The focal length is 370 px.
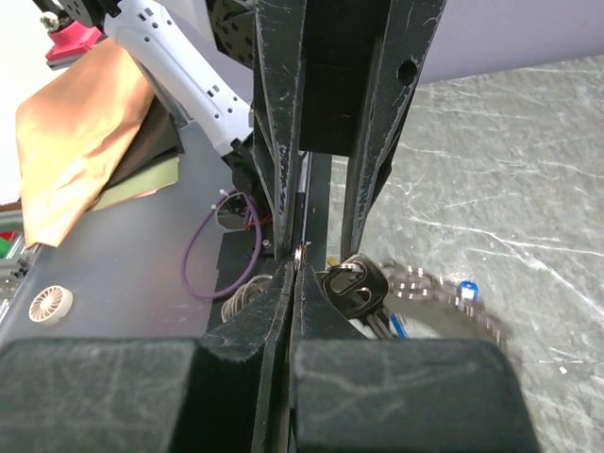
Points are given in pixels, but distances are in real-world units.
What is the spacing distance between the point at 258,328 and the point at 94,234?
2.274 ft

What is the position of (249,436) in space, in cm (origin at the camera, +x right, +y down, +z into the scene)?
(-1.0, 3.4, 5.9)

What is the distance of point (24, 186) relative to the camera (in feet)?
2.285

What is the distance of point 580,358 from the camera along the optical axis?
37.3cm

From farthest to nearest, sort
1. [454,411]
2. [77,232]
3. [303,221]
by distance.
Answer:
[77,232], [303,221], [454,411]

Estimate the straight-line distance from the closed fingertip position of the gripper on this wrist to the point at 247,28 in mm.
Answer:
205

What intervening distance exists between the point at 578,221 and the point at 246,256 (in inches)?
17.36

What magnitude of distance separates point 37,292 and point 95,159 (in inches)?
10.73

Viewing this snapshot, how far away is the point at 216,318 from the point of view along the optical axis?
50.1cm

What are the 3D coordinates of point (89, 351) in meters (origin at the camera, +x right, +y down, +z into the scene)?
(-0.020, 0.012, 0.033)

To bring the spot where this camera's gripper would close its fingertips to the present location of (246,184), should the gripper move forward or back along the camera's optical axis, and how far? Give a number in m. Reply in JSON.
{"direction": "forward", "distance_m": 0.344}

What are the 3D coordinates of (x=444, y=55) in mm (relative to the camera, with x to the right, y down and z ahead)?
(249, -311, 675)

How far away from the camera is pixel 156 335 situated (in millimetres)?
509

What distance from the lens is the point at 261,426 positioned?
0.208 feet

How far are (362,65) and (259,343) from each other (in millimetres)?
139

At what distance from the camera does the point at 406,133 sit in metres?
0.622

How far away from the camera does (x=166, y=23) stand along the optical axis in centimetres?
42.0

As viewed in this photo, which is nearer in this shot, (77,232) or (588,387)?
(588,387)

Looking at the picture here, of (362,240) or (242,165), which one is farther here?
(362,240)

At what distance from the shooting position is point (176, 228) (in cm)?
62.0

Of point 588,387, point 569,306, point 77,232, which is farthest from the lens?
point 77,232

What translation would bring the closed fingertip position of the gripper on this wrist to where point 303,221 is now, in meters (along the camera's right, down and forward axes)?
(-0.003, -0.024, 0.419)

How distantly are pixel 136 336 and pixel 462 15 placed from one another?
721mm

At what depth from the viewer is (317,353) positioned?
33 mm

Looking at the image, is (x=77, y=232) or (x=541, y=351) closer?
(x=541, y=351)

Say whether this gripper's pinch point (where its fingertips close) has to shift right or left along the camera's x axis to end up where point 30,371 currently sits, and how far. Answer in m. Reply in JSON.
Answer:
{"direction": "left", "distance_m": 0.019}

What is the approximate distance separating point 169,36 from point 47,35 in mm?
1088
